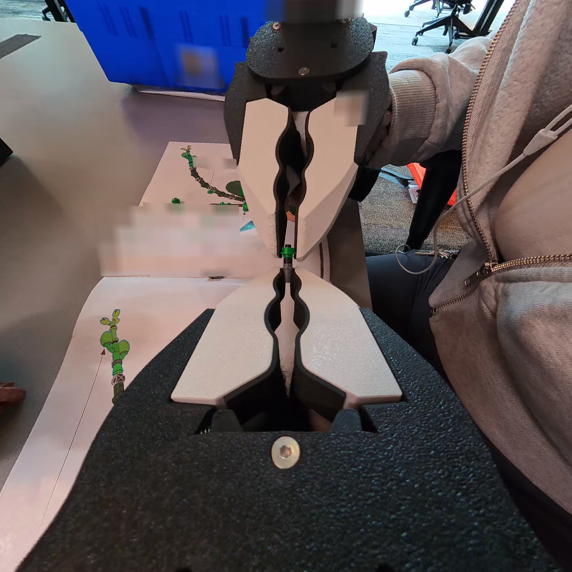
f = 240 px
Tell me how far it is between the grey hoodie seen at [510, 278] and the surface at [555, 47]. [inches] I get 5.7 in.
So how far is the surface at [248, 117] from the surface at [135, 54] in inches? It's about 12.5 in.
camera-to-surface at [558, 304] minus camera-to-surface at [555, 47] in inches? Looks like -1.2 in.
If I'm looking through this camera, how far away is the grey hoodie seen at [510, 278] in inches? That's 6.2 in.
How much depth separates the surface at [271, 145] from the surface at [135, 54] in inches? Just about 7.1 in.
